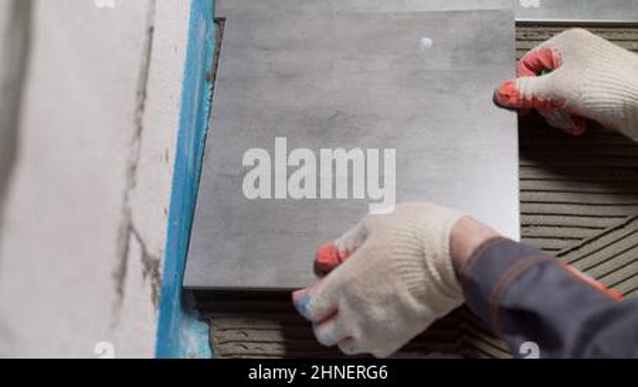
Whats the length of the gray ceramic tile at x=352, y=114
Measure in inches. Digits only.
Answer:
13.9
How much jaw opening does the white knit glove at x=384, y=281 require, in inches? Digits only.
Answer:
4.3
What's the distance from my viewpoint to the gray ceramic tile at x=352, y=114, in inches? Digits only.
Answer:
38.0
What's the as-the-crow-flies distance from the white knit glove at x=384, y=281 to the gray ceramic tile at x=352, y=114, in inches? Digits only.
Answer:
8.1
